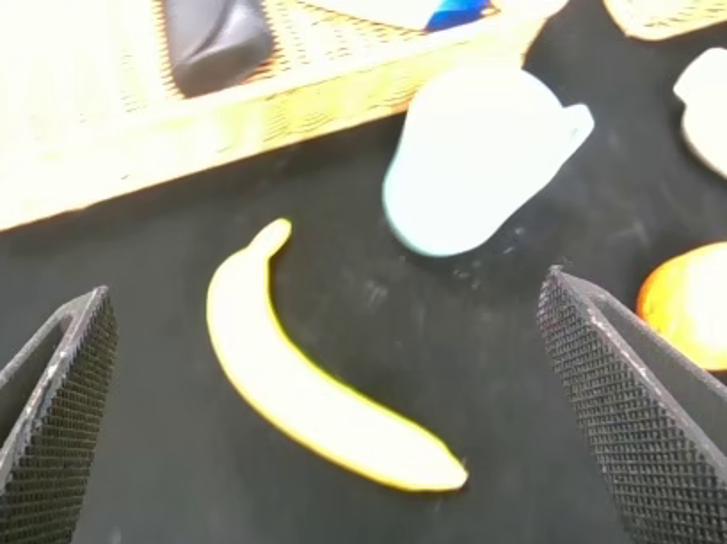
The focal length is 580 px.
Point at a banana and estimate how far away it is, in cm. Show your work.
Position in the image: (319, 384)
Edge pixels: (229, 258), (392, 487)
Size in the image = √((392 - 229)² + (487 - 258)²) = 281 px
Real size ≈ 16.0 cm
Distance = focal length · real size / size in the image = 580 · 16.0 / 281 = 33.0 cm
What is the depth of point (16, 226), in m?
0.36
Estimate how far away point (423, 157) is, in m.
0.29
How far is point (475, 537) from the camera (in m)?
0.32
